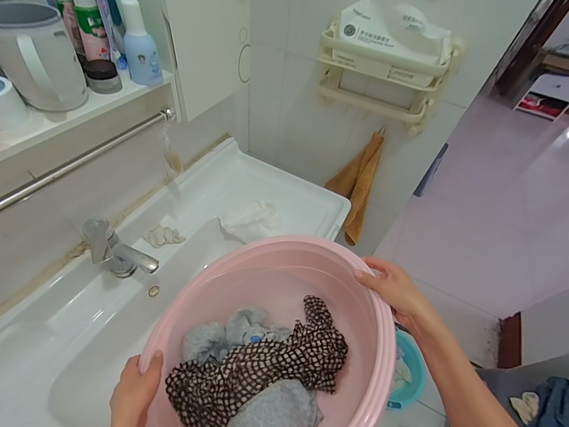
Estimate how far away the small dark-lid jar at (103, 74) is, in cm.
42.9
